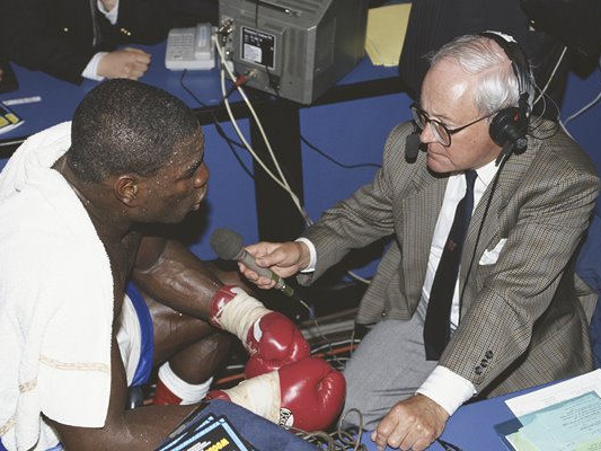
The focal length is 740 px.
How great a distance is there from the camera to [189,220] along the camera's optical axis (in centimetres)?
261

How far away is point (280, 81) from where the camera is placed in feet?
7.61

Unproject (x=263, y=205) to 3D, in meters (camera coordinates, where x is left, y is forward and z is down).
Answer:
(0.13, 2.63, -0.07)

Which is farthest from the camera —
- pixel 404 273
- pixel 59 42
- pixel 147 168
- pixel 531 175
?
pixel 59 42

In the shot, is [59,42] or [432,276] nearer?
[432,276]

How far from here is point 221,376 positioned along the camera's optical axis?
2.62 metres

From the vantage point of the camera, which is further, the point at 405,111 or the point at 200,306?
the point at 405,111

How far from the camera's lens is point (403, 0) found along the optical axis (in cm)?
281

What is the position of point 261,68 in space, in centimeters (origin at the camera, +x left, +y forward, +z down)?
(12, 231, -49)

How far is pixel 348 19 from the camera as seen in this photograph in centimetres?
232

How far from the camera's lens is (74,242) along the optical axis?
1524 millimetres

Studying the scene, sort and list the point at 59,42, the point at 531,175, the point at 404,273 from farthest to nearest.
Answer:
the point at 59,42 → the point at 404,273 → the point at 531,175

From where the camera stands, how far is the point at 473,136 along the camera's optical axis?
1.71 m

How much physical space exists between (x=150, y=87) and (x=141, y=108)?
0.08m

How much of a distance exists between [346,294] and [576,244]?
4.11ft

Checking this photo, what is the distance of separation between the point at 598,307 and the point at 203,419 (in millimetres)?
1253

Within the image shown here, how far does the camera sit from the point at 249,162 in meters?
2.53

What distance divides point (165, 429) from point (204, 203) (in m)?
1.16

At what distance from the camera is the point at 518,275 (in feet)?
5.70

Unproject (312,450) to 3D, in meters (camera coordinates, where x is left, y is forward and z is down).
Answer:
(-0.02, 1.34, 0.41)

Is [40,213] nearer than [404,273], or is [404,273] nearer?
[40,213]

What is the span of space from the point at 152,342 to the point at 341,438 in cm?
72

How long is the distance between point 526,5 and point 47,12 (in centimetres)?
156
